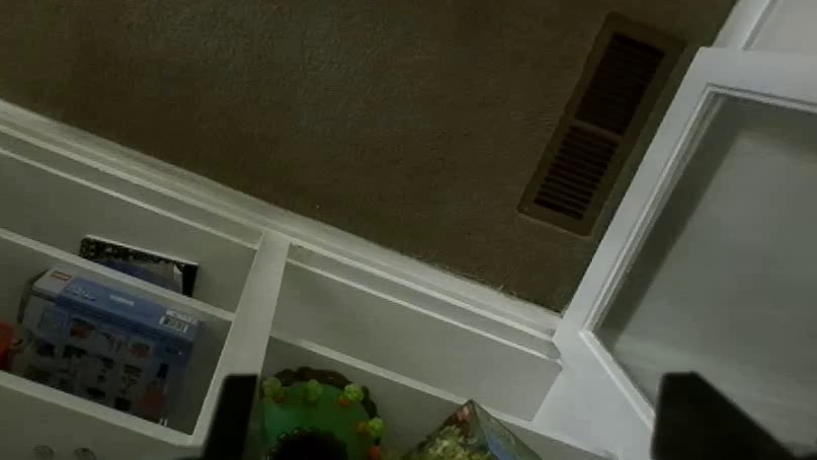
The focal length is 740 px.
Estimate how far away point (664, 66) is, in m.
1.13
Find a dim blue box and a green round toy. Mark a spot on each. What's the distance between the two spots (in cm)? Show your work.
Dim blue box: at (106, 347), depth ≈ 86.2 cm
Green round toy: at (322, 426), depth ≈ 88.9 cm
Offset across the image ≈ 26.8 cm
Depth offset = 88.9 - 86.2 = 2.7 cm
Distance = sqrt(offset across the image^2 + depth offset^2) = sqrt(26.8^2 + 2.7^2) = 26.9 cm
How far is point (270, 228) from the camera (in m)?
1.21
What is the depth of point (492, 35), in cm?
113.5
